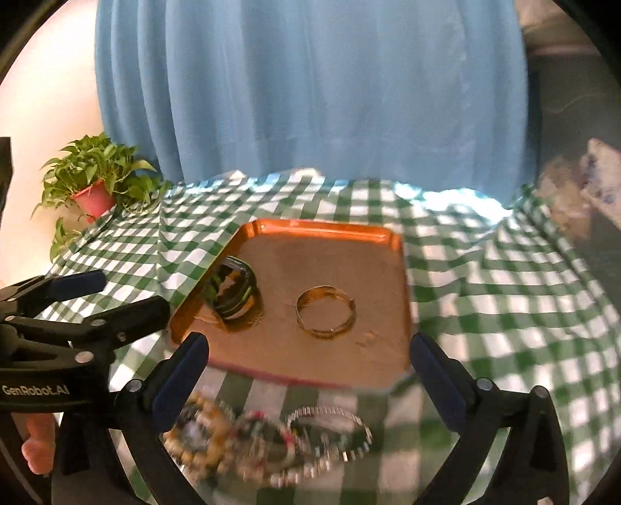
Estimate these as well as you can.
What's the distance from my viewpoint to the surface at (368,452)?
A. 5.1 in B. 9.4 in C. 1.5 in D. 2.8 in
A
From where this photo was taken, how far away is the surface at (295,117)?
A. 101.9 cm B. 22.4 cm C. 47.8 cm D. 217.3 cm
C
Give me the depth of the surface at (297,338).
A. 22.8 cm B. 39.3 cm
A
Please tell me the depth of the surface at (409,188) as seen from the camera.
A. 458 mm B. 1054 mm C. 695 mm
A
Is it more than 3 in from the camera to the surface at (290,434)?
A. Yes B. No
A
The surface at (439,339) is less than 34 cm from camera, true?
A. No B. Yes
B
